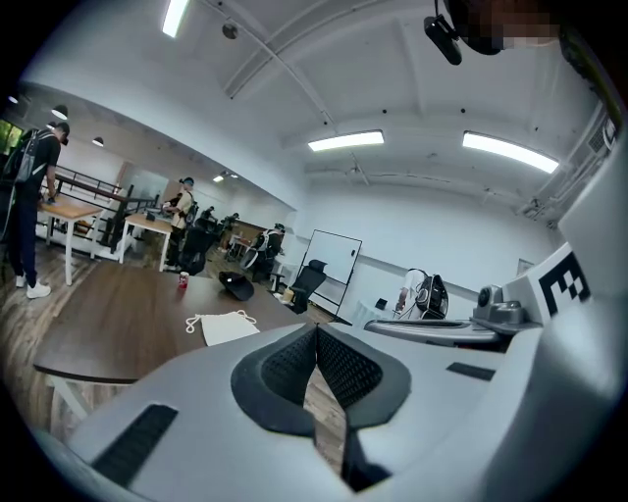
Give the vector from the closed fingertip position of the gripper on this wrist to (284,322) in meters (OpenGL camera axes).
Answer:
(-0.190, -0.378, -0.710)

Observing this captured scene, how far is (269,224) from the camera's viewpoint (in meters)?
4.722

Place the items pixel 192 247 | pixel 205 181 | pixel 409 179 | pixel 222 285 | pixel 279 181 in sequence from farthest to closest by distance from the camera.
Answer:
pixel 205 181
pixel 279 181
pixel 409 179
pixel 192 247
pixel 222 285

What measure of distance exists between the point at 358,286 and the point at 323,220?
5.703 feet

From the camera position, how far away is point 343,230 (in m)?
3.150

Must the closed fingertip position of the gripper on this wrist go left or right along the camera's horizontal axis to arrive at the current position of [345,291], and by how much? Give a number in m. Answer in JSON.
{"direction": "right", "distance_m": 0.578}

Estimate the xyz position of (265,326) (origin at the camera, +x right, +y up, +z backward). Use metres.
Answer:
(-0.256, -0.402, -0.698)

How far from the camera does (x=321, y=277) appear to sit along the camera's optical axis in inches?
80.41

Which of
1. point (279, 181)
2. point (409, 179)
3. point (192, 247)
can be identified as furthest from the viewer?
point (279, 181)

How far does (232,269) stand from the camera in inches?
144.63

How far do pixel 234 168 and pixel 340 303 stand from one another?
327.9 centimetres

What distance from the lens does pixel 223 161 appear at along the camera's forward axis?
7.133 feet

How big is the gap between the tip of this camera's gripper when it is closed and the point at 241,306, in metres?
0.874

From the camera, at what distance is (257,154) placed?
2621mm

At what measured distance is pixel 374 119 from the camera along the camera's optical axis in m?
1.669

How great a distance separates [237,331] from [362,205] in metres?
3.102

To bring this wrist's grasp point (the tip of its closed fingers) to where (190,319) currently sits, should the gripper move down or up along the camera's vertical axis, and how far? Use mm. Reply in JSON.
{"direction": "down", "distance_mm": 242}

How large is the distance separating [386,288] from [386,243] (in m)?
0.839

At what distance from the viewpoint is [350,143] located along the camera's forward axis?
1766 mm

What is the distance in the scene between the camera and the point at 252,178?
2.718 metres

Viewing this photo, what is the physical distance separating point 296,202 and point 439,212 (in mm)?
3201

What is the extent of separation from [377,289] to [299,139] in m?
3.380

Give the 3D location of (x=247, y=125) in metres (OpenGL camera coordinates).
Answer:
(-1.305, 2.448, -2.229)

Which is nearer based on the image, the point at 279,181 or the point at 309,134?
the point at 309,134

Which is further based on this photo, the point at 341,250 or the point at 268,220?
the point at 268,220

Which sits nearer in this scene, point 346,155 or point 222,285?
point 222,285

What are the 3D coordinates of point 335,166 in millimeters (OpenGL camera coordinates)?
(466, 1916, -3092)
